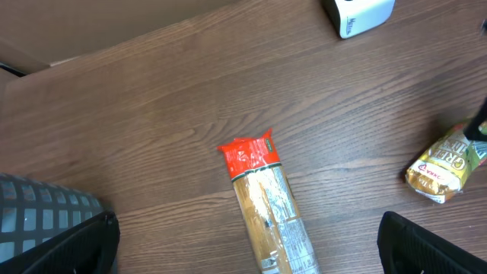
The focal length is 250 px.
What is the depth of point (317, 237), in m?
0.36
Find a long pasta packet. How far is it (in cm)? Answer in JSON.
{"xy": [279, 239], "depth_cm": 33.5}
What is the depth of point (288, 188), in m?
0.36
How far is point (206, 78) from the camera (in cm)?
48.3
